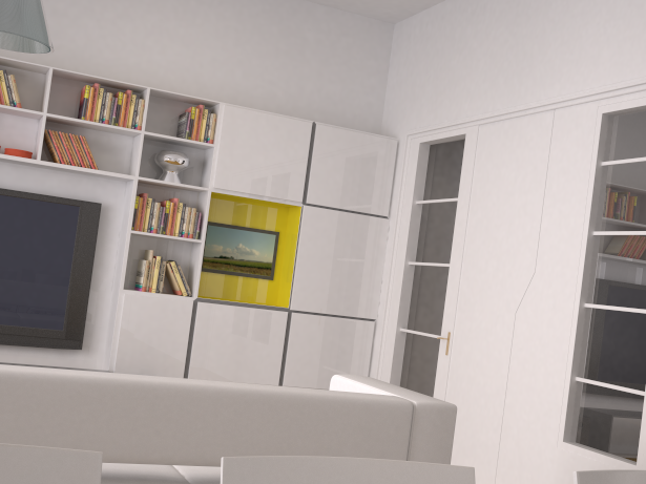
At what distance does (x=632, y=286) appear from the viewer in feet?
15.7

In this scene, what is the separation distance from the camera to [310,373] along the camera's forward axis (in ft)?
23.7

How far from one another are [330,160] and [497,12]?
1.74 metres

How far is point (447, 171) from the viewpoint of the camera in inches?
296

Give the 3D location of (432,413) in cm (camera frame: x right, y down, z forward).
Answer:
(39, 62, 332)

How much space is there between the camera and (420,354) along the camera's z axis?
24.4 ft

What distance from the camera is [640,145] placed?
16.0ft

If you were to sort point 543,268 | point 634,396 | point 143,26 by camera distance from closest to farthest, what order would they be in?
1. point 634,396
2. point 543,268
3. point 143,26

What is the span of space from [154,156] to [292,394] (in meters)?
4.28

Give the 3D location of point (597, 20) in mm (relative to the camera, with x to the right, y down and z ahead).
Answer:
(1575, -1274, 5306)

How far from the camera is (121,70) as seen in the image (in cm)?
708

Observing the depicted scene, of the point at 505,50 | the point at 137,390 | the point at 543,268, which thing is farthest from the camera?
the point at 505,50

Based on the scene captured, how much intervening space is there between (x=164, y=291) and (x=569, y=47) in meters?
3.47

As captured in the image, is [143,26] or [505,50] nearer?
[505,50]

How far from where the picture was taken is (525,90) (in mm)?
5901

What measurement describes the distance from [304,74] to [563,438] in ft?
12.6

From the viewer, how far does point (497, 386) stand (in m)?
5.73

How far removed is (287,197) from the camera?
7.16m

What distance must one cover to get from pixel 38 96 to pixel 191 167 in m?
1.20

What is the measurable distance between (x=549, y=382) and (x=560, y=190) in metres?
1.12

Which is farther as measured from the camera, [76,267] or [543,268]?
[76,267]

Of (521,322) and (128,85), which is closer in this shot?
(521,322)

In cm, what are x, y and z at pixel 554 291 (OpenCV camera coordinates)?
(134, 29, 532)
